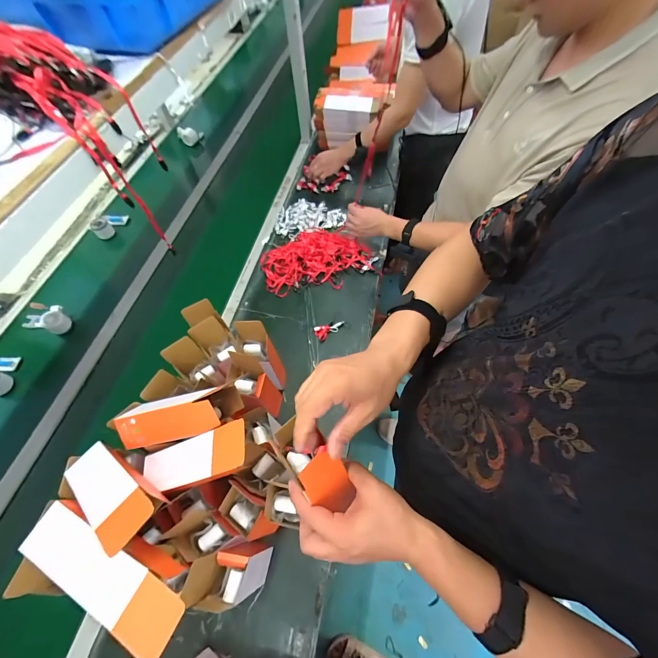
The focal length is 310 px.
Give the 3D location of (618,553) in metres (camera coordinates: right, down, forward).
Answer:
(0.174, 0.134, 0.185)

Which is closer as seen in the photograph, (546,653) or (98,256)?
(546,653)

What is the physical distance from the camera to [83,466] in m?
0.490

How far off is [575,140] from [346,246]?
0.590 m

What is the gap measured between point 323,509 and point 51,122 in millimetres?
656

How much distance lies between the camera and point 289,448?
378mm

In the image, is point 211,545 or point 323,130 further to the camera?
point 323,130

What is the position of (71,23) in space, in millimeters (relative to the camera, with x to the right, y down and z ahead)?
(-454, -537, 543)

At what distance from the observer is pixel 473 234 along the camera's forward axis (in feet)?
1.334

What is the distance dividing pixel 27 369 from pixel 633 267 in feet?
4.512

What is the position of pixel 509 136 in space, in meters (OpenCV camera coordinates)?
(0.345, -0.367, 0.590)

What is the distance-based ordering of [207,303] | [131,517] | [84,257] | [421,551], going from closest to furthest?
[421,551] < [131,517] < [207,303] < [84,257]

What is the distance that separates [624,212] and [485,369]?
0.532 feet

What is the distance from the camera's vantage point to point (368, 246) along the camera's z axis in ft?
3.136

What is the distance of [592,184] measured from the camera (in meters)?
0.257

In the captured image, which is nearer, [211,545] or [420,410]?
[420,410]

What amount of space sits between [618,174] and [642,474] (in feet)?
0.702

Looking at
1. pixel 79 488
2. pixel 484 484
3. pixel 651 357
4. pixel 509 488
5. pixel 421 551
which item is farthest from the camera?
pixel 79 488

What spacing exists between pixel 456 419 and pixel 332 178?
1044mm

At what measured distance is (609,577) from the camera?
190 millimetres

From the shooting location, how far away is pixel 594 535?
0.199 m

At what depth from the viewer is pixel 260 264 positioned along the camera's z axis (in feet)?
3.257

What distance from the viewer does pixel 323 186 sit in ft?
3.818
